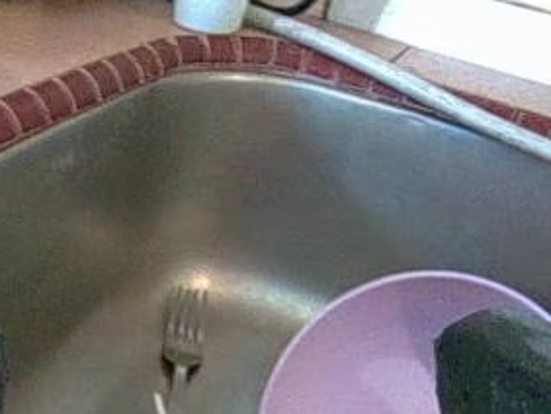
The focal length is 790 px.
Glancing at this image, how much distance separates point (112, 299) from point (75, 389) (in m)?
0.054

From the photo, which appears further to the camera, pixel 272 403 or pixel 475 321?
pixel 272 403

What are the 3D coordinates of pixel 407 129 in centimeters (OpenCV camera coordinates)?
(6.6, -3.8, 42.1)

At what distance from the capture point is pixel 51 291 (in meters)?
0.352

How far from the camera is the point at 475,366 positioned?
0.097 m

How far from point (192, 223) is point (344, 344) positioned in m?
0.135

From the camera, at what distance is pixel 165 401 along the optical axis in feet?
1.298

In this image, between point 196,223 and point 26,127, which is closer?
point 26,127

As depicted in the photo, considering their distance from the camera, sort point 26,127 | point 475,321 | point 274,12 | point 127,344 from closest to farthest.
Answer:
1. point 475,321
2. point 26,127
3. point 127,344
4. point 274,12

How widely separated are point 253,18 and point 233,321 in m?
0.171

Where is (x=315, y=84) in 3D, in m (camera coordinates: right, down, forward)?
(0.020, -0.064, 0.436)

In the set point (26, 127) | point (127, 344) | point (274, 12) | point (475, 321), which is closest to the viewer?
point (475, 321)

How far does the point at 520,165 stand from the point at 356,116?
8.5cm

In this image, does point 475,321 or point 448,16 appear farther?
point 448,16

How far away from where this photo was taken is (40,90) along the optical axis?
12.74 inches

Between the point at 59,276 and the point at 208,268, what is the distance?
0.112 metres

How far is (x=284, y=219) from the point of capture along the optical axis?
17.56 inches

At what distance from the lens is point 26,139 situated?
0.308m

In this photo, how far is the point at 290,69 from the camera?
43.9 centimetres

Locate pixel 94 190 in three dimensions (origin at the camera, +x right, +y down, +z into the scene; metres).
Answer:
(-0.086, -0.008, 0.366)

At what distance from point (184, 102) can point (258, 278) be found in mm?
110

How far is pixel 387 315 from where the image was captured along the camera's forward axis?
1.108 ft

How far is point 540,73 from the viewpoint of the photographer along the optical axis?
48.4 centimetres
